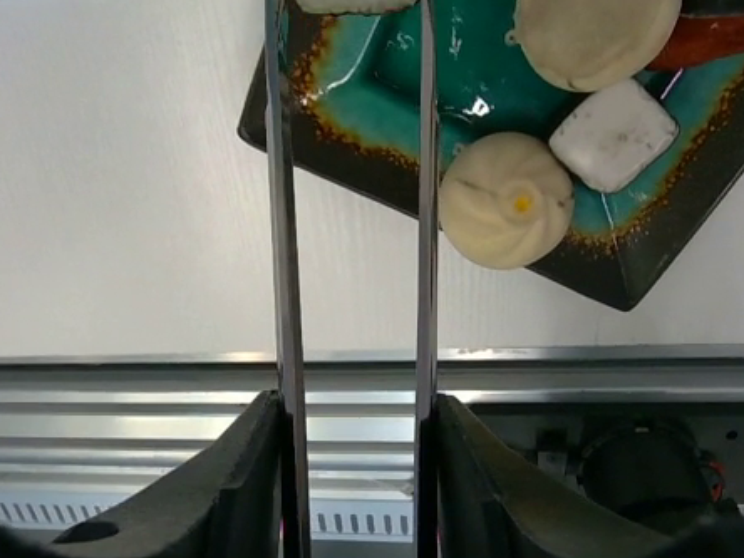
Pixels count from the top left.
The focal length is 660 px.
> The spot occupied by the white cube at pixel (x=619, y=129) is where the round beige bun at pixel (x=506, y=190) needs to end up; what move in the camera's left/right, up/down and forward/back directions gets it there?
right 4.5 centimetres, up 2.4 centimetres, back 0.4 centimetres
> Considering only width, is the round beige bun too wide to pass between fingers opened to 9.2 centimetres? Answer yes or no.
no
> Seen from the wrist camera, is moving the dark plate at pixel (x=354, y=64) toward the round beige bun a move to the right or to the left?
right
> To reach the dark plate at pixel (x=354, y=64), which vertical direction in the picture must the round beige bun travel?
up
